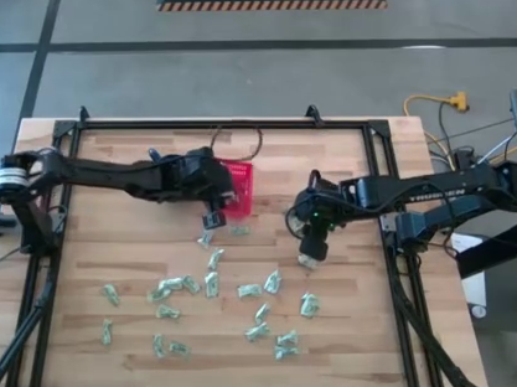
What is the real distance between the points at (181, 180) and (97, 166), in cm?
16.3
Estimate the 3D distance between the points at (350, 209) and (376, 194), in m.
0.06
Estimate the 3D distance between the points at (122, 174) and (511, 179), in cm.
69.9
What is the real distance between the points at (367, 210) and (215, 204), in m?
0.32
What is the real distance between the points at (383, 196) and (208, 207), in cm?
36.5
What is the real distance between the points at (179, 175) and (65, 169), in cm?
21.3
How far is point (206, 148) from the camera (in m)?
0.90
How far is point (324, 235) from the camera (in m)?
0.90
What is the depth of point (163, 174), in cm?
77.5
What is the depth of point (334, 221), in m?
0.84
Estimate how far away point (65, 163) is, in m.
0.69
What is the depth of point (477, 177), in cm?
67.4
